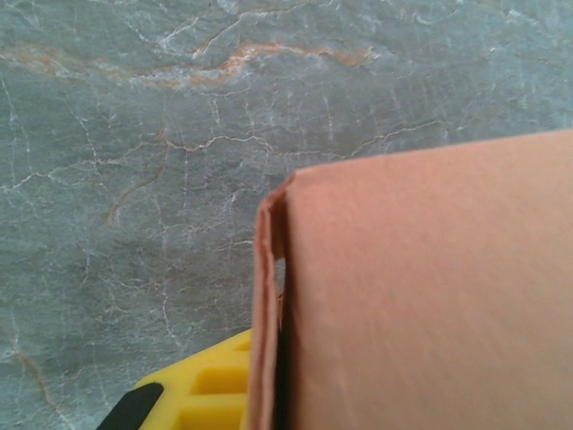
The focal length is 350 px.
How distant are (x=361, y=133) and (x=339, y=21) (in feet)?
0.201

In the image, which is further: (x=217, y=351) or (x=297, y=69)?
(x=297, y=69)

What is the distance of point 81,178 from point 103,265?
0.033 metres

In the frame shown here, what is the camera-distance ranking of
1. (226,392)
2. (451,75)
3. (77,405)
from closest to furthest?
(226,392)
(77,405)
(451,75)

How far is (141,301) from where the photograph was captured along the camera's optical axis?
130 millimetres

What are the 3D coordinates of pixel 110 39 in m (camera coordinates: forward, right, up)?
(0.138, -0.068, 0.069)

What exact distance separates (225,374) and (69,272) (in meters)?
0.082

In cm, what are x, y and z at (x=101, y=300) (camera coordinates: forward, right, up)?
(12.5, -6.4, -3.0)

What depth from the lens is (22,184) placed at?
120mm

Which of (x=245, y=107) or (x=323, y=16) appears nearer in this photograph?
(x=245, y=107)

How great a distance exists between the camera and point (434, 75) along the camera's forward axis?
20.9 cm

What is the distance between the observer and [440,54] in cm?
21.4

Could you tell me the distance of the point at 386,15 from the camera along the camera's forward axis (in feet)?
0.657

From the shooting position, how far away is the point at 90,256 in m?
0.125

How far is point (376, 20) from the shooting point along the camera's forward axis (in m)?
0.197

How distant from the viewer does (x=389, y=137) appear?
189 mm

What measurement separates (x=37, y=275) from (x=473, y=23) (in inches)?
11.04

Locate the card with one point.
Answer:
[269,313]
